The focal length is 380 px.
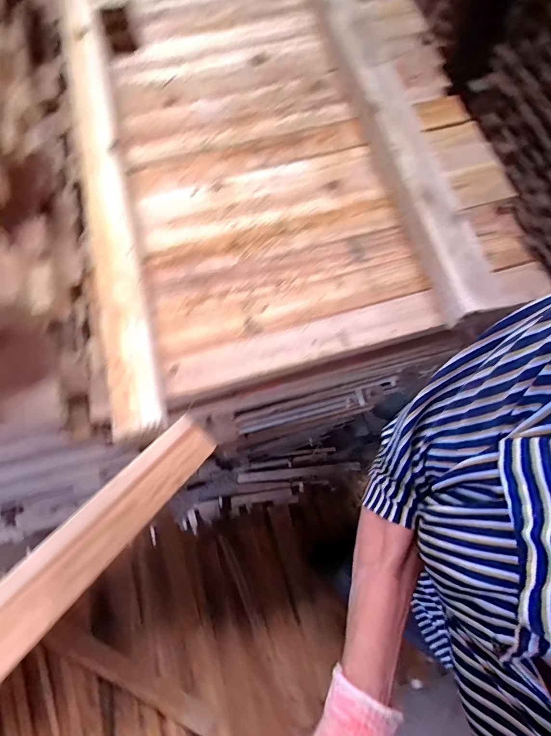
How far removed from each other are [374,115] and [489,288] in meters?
0.244

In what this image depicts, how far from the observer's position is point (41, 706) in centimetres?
71.4

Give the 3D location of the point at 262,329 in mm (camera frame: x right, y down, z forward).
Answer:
(-13, -40, 400)

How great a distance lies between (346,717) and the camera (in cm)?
25.7

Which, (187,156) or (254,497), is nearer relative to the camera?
(187,156)

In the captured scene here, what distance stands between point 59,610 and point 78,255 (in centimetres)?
36.2

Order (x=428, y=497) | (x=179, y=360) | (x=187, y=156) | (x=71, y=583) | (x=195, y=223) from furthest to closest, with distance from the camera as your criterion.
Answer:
(x=187, y=156) > (x=195, y=223) > (x=179, y=360) > (x=428, y=497) > (x=71, y=583)

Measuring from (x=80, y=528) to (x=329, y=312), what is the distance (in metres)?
0.294

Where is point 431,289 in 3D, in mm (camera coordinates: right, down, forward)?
(165, -83, 404)

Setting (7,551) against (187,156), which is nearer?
(187,156)

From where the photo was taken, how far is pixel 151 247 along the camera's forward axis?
0.431m

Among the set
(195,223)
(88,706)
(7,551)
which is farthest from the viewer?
(7,551)

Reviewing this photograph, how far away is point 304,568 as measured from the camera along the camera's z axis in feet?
3.819

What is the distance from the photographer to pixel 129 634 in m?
0.809

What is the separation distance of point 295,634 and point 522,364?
3.765 feet

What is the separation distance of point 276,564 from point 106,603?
1.609 ft

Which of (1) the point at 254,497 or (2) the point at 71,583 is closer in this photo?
(2) the point at 71,583

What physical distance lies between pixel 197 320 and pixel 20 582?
26.3cm

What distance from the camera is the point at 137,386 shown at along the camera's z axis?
345mm

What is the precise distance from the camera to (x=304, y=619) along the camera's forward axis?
1093mm

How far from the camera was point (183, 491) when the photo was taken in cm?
194.7

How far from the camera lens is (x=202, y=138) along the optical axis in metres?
0.491

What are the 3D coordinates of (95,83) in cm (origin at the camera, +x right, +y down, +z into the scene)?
(-21.7, -34.4, 46.3)
